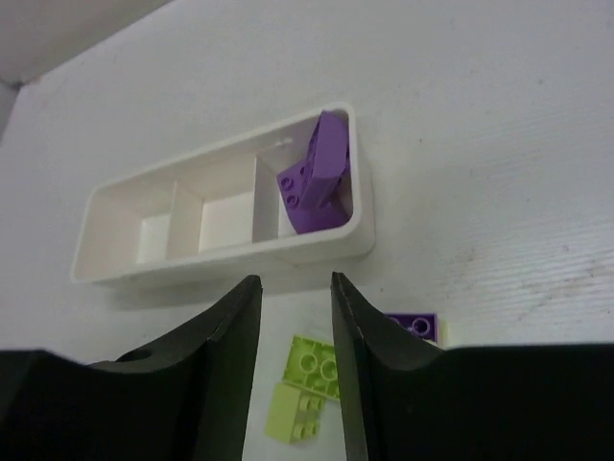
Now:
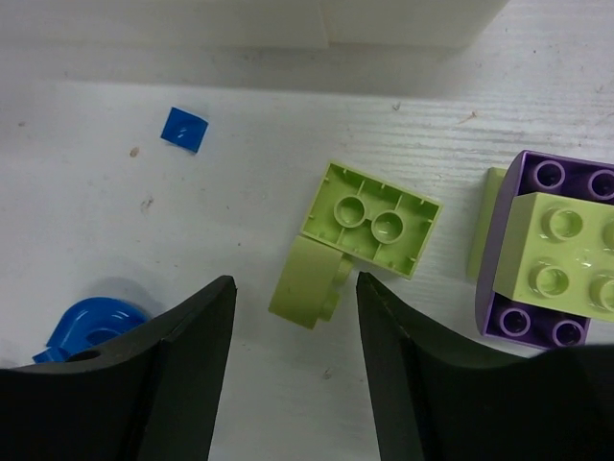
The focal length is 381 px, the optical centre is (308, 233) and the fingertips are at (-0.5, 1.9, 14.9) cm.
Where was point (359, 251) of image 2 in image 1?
[316, 388]
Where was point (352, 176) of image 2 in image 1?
[307, 341]
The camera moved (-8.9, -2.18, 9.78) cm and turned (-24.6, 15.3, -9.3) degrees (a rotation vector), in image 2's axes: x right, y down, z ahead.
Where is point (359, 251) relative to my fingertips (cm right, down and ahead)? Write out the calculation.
Same point in image 1: (316, 388)
Lens distortion: small
Without the rotation = (316, 388) rotated by (24.6, -15.3, 9.3) degrees = (203, 210)
Parallax in x = 203 − 359 = -156 px
Pixels from centre = 203 − 308 = -105 px
Depth = (focal length × move right − pixels from centre × move ahead) / parallax = (381 × (-8.9) − (-105) × 9.78) / (-156) = (-3390.9 − (-1026.9)) / (-156) = -2364 / (-156) = 15.2 cm
Right of the camera = (x − centre x) × depth / focal length = (359 − 308) × 15.2 / 381 = 2.0 cm
Down from the camera = (y − centre y) × depth / focal length = (251 − 233) × 15.2 / 381 = 0.7 cm
Offset = (right, down, depth) − fingertips = (2.0, 0.7, 15.2) − (-0.5, 1.9, 14.9) = (2.5, -1.2, 0.3) cm
Between the fingers? maybe
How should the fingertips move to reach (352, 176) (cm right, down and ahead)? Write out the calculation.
Same point in image 1: (307, 341)
Lens distortion: small
Without the rotation = (307, 341) rotated by (24.6, -15.3, 9.3) degrees = (199, 165)
Parallax in x = 199 − 352 = -153 px
Pixels from centre = 199 − 308 = -109 px
Depth = (focal length × move right − pixels from centre × move ahead) / parallax = (381 × (-8.9) − (-109) × 9.78) / (-153) = (-3390.9 − (-1066.02)) / (-153) = -2324.88 / (-153) = 15.2 cm
Right of the camera = (x − centre x) × depth / focal length = (352 − 308) × 15.2 / 381 = 1.8 cm
Down from the camera = (y − centre y) × depth / focal length = (176 − 233) × 15.2 / 381 = -2.3 cm
Offset = (right, down, depth) − fingertips = (1.8, -2.3, 15.2) − (-0.5, 1.9, 14.9) = (2.3, -4.2, 0.3) cm
Between the fingers? no
